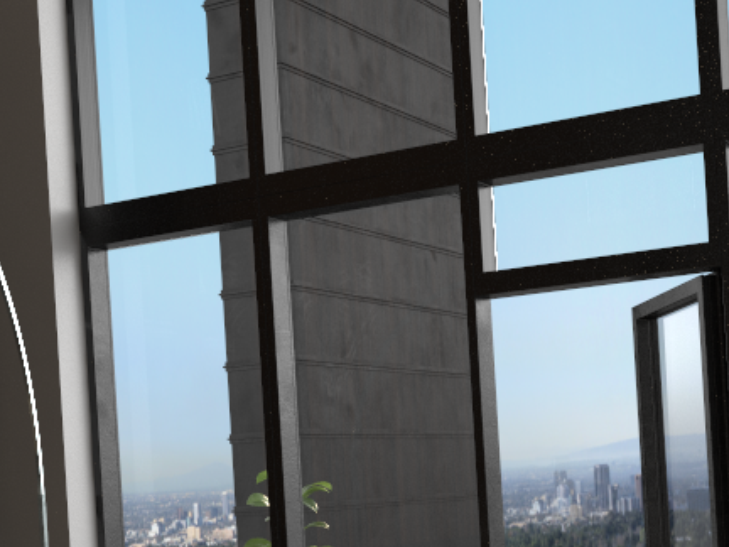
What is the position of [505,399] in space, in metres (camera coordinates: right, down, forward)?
(2.25, 2.01, 23.54)

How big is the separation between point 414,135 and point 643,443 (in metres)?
1.41

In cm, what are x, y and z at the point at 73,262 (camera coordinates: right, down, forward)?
(-115, -4, 591)

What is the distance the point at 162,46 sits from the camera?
19.6 feet

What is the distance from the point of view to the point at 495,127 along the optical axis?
5.22m

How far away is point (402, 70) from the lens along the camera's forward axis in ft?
17.8

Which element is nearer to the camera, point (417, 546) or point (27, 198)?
point (417, 546)

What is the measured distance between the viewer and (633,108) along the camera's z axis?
4857 millimetres

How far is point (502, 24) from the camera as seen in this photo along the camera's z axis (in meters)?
5.24

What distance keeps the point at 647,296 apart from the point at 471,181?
60.1 feet

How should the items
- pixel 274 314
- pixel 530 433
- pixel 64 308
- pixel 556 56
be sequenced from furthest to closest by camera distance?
pixel 530 433, pixel 64 308, pixel 274 314, pixel 556 56

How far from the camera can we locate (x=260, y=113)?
5583 millimetres

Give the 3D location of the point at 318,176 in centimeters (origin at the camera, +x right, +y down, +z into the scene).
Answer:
(-17, -34, 543)

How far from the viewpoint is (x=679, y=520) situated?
5.19 meters

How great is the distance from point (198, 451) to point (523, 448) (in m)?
18.1

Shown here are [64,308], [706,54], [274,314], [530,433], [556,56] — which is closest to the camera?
[706,54]

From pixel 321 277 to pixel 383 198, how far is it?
41cm

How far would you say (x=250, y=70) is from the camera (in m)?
5.62

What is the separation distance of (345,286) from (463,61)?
0.91 metres

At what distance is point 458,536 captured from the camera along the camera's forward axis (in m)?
5.13

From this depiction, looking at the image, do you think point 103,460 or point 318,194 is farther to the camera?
point 103,460

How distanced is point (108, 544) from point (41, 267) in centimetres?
111

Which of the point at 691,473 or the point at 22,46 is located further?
the point at 22,46
